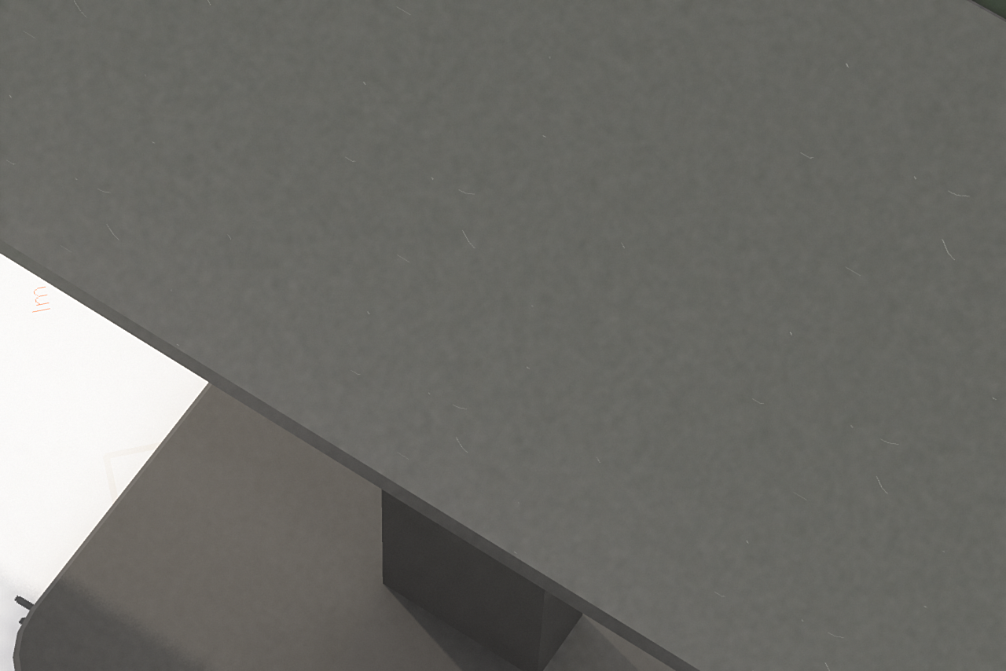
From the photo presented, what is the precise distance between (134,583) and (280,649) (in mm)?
48

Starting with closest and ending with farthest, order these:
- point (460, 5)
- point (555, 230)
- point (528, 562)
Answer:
point (460, 5) → point (555, 230) → point (528, 562)

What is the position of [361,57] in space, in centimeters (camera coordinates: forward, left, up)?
(80.3, 3.1, 6.1)

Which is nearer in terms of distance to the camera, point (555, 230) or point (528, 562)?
point (555, 230)

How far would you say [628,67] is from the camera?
737 millimetres

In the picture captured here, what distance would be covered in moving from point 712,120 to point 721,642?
24.4 centimetres

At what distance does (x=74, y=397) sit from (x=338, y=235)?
26.3 centimetres

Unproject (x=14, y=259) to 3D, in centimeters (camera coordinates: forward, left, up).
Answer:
(103.0, 13.8, 2.1)

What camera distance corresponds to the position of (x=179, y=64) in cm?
86.2

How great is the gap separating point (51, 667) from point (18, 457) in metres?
0.075

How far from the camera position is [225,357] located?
992mm

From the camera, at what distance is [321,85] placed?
826 millimetres

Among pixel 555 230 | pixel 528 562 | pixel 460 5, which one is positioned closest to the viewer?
pixel 460 5

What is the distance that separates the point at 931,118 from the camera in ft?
2.246

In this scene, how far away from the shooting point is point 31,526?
1.107 m

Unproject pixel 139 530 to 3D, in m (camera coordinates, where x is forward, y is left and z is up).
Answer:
(1.096, 0.109, -0.059)

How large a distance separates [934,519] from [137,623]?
0.339 metres

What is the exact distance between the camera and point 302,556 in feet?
3.589

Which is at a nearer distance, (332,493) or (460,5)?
(460,5)

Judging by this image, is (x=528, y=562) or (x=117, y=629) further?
(x=117, y=629)

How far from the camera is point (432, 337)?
90.0cm

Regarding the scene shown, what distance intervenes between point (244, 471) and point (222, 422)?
0.018 meters

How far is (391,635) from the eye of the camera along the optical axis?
1.083m
